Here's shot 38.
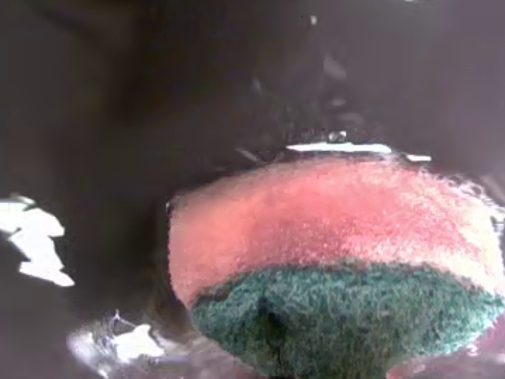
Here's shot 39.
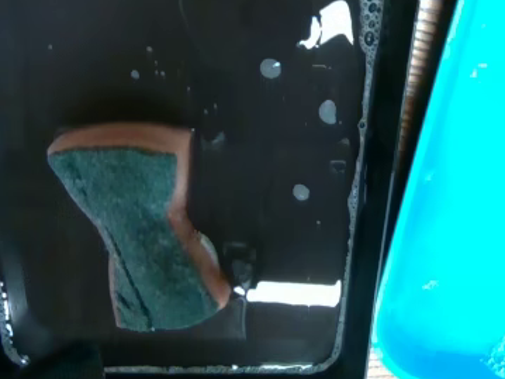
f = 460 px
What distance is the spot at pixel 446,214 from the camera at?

0.224 m.

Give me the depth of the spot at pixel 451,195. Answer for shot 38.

0.071 m.

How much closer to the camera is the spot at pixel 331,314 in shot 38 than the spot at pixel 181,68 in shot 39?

0.141 m.

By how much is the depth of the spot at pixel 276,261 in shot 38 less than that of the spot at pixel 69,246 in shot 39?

0.171 m.

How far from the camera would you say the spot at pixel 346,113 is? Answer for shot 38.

0.069 m.

